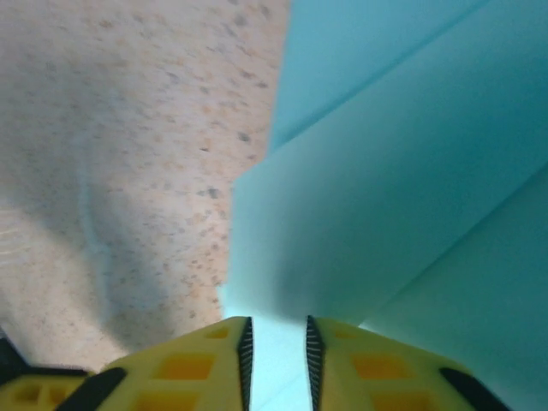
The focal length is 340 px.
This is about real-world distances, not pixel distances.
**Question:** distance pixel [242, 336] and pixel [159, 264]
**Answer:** I'd say 9.1 centimetres.

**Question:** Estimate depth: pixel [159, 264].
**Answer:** Somewhere near 15.9 centimetres.

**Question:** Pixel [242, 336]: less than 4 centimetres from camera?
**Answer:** no

